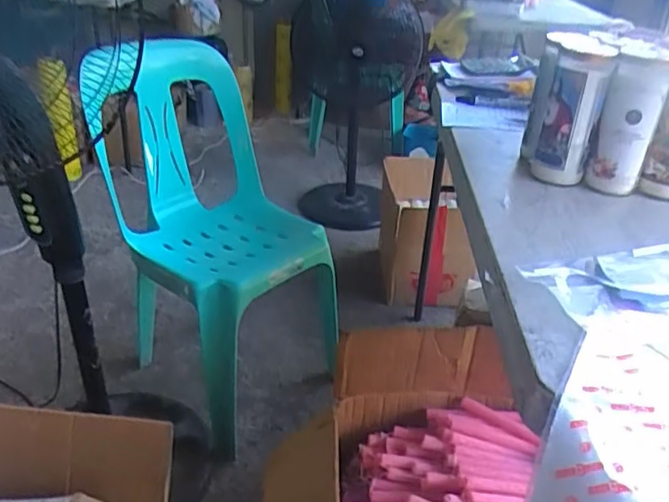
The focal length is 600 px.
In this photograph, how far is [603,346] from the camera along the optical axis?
1.734 feet

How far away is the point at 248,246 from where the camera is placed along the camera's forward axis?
1.342m

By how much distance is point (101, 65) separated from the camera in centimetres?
110.0

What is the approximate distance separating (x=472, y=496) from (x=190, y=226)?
845mm

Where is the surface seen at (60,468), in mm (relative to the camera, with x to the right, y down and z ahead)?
(-380, 301, 842)

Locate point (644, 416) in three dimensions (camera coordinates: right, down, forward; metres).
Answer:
(0.237, 0.127, 0.457)

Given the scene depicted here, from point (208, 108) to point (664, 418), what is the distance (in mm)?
2471

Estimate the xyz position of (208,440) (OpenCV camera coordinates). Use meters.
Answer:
(-0.269, 0.404, 1.287)

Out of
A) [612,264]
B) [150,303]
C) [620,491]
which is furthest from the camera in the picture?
[150,303]

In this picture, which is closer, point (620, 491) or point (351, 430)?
point (620, 491)

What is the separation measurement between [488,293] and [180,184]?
3.046 feet

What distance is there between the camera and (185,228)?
1.398 metres

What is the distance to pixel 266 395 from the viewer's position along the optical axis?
1.480 metres

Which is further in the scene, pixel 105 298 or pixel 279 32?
pixel 279 32

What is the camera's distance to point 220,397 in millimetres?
1284

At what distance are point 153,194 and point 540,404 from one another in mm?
1068

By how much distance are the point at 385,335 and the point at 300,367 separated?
0.601 metres

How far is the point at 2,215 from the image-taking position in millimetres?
2015

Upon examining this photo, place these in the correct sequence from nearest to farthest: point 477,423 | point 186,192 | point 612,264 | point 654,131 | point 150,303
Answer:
point 612,264, point 654,131, point 477,423, point 186,192, point 150,303

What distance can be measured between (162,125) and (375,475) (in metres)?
0.860

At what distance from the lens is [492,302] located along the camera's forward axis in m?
0.626

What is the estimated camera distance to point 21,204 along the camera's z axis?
87.3 cm

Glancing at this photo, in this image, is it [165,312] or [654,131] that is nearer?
[654,131]
